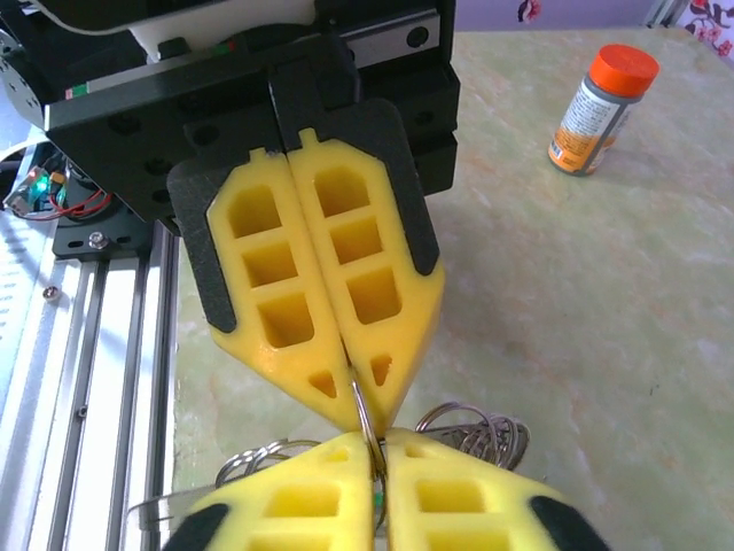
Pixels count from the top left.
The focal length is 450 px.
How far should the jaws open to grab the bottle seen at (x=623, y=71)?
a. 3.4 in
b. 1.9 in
b. 1.9 in
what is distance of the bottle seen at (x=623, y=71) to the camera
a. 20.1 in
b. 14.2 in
b. 14.2 in
